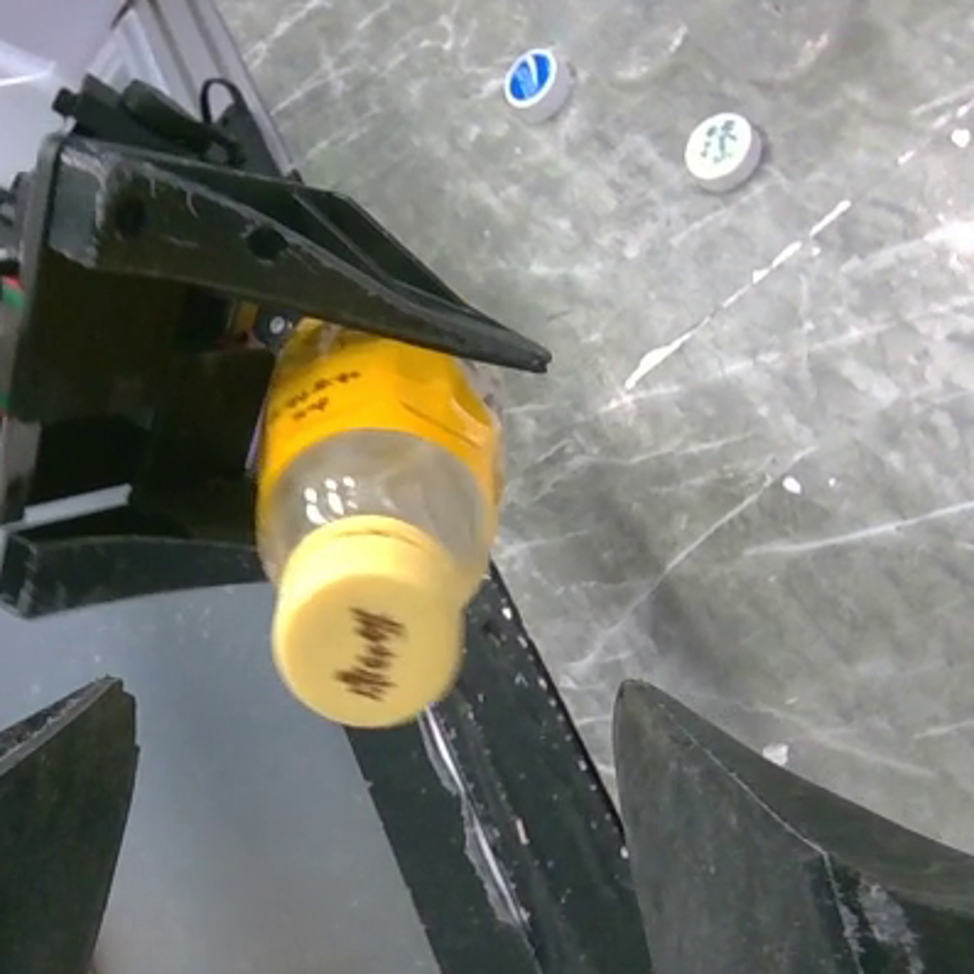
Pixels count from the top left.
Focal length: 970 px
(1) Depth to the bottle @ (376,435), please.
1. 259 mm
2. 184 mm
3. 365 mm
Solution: 2. 184 mm
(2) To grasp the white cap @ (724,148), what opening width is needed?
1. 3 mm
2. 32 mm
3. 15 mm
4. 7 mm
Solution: 2. 32 mm
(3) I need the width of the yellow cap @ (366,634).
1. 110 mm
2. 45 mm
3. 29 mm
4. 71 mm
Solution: 3. 29 mm
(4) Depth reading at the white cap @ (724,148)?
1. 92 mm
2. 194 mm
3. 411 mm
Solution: 3. 411 mm
